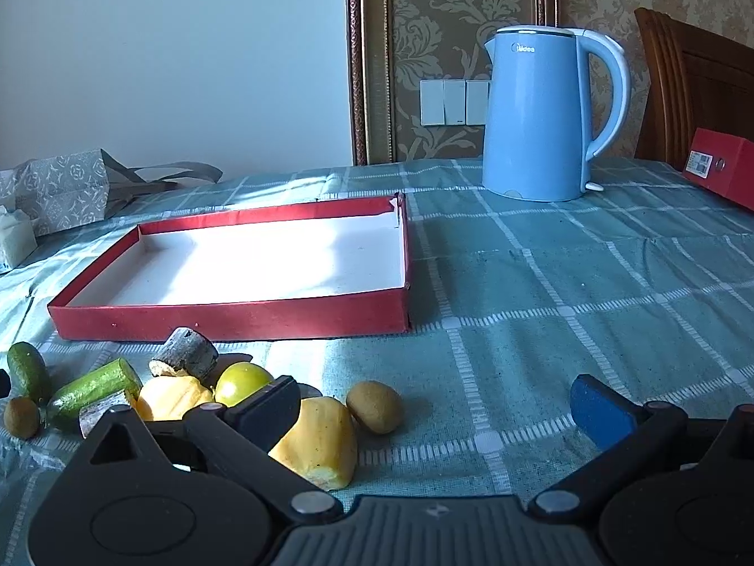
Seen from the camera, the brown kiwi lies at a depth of 8 inches.
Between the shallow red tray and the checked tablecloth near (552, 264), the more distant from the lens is the checked tablecloth.
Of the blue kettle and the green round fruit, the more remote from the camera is the blue kettle.
